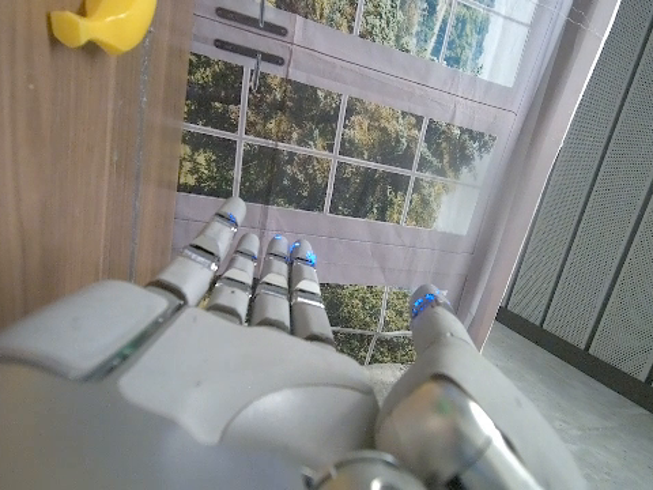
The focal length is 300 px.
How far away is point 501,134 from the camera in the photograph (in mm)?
746

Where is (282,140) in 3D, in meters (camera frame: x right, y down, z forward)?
(-0.089, -0.192, 0.618)

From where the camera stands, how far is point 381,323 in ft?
2.598

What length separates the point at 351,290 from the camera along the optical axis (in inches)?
29.23

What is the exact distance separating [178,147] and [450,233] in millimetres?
643

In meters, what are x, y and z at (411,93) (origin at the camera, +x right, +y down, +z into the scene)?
(0.182, -0.299, 0.666)

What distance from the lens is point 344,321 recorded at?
0.760 metres

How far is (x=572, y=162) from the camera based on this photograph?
1369 millimetres

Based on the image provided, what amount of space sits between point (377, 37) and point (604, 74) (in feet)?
4.214

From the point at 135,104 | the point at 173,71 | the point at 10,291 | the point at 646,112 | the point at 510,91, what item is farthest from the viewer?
the point at 646,112

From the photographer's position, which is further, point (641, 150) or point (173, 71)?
point (641, 150)

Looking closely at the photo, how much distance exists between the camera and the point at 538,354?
127.6cm

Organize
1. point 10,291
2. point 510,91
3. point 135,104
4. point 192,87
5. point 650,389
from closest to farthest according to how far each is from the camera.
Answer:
point 10,291 → point 135,104 → point 192,87 → point 510,91 → point 650,389

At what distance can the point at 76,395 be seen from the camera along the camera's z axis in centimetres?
4.9

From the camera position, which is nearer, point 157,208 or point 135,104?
point 135,104

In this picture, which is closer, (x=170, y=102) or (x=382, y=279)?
(x=170, y=102)

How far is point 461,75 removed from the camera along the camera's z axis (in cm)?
68.4

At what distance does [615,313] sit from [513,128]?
2.948ft

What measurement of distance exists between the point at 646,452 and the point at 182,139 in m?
1.327

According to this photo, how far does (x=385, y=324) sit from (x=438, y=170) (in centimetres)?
37.8

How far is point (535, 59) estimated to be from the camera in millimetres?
716

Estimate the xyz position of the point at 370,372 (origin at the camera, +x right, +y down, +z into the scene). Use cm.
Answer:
(12.2, 32.5, 83.2)

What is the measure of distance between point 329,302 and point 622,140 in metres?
1.339
